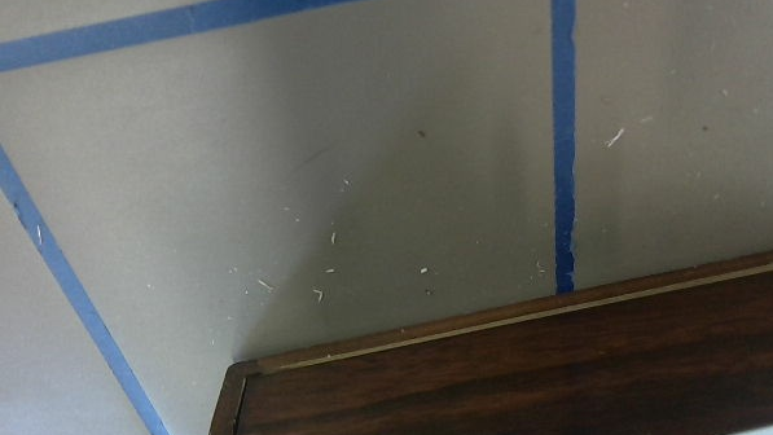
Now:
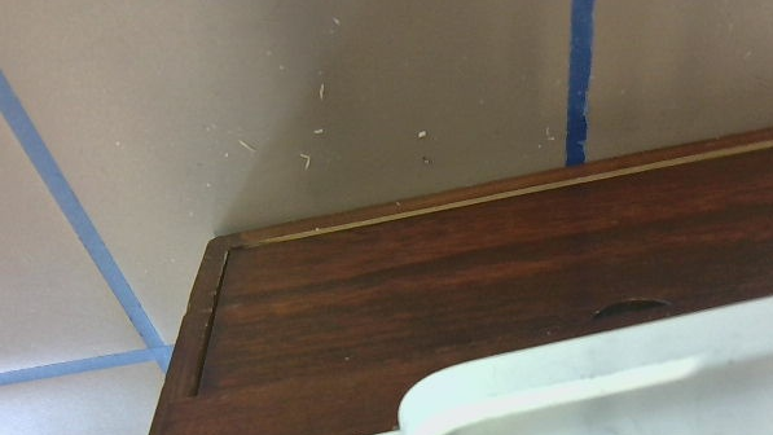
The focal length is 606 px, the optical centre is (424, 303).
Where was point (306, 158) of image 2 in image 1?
[318, 293]
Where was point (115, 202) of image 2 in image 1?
[144, 334]
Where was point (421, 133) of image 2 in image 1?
[423, 270]
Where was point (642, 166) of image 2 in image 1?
[627, 294]
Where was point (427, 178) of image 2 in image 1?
[430, 307]
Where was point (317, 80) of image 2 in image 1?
[329, 229]
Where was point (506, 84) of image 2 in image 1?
[499, 228]
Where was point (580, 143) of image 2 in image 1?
[569, 274]
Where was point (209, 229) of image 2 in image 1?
[229, 356]
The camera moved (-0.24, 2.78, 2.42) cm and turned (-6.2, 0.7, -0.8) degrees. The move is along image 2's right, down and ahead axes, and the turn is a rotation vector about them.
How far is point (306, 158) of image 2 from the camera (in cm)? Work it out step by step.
In image 1: (318, 293)
Lens distortion: small
Corrected for the turn = (318, 293) rotated by (6.2, -0.7, 0.8) degrees = (310, 225)
Disparity in y = 225 − 158 = 67 px
Pixels from centre = 225 − 303 = -78 px
Depth = (focal length × move down − pixels from centre × move ahead) ÷ disparity = (606 × 2.78 − (-78) × 2.42) ÷ 67 = (1684.68 − (-188.76)) ÷ 67 = 1873.44 ÷ 67 = 28.0 cm
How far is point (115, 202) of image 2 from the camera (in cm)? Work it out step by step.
In image 1: (144, 334)
Lens distortion: small
Corrected for the turn = (144, 334) rotated by (6.2, -0.7, 0.8) degrees = (135, 264)
Disparity in y = 264 − 202 = 62 px
Pixels from centre = 264 − 303 = -39 px
Depth = (focal length × move down − pixels from centre × move ahead) ÷ disparity = (606 × 2.78 − (-39) × 2.42) ÷ 62 = (1684.68 − (-94.38)) ÷ 62 = 1779.06 ÷ 62 = 28.7 cm
